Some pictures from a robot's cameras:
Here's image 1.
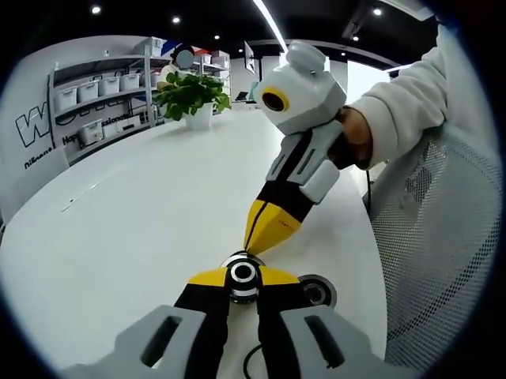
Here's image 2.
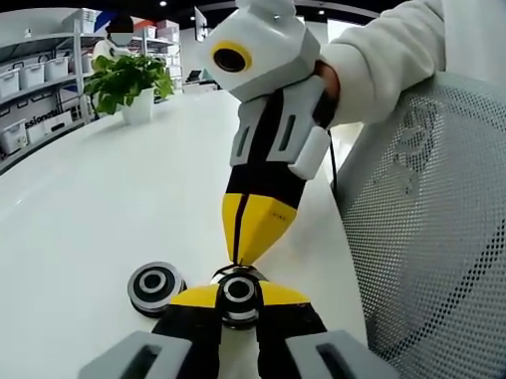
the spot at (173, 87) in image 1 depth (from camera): 61.2cm
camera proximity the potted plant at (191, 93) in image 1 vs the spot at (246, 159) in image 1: The spot at (246, 159) in image 1
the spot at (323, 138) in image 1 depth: 12.1cm
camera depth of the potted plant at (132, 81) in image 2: 58.9cm
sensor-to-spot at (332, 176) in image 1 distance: 11.3cm
